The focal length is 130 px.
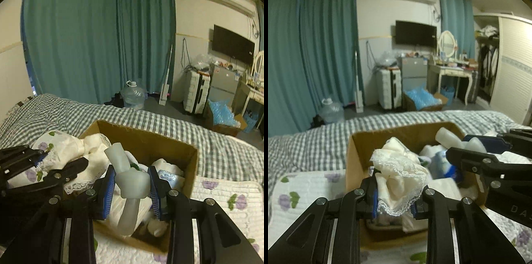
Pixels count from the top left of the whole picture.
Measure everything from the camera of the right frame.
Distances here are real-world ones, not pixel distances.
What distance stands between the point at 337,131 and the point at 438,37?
2.264 m

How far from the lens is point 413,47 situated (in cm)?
170.0

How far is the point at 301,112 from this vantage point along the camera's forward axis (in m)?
1.298

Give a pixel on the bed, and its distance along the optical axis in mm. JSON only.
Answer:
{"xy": [291, 146], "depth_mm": 319}

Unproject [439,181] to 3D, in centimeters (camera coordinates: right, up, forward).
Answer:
(6.3, -7.6, 17.7)

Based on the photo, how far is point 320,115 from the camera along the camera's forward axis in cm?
129.1

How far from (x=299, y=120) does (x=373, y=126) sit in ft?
4.842

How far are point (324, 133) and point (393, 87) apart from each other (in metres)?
1.415

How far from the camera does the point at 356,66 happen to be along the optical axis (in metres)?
1.683

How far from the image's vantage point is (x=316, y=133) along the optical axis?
37.5cm

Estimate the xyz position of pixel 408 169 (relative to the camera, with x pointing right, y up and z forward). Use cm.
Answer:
(0.7, -2.8, 9.2)

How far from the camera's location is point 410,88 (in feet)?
5.702

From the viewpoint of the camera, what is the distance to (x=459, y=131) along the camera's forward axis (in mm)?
241

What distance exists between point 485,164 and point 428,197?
4.9 centimetres

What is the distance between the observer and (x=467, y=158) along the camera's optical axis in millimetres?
101

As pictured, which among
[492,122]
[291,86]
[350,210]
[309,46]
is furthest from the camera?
[309,46]

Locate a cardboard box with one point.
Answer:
[356,154]

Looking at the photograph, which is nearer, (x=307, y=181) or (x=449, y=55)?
(x=307, y=181)

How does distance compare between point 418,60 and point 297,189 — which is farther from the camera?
point 418,60
